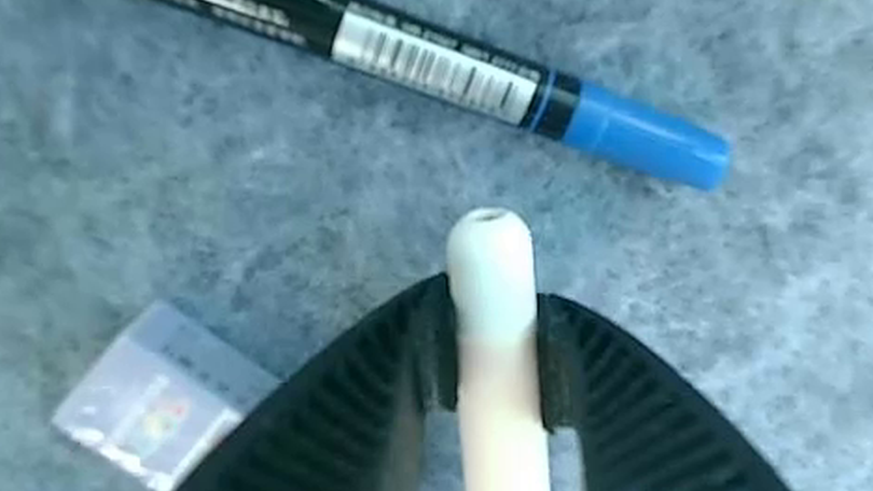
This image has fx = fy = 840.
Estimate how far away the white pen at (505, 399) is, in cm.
12.3
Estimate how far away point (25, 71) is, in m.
0.117
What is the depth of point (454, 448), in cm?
12.7
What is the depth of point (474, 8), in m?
0.125
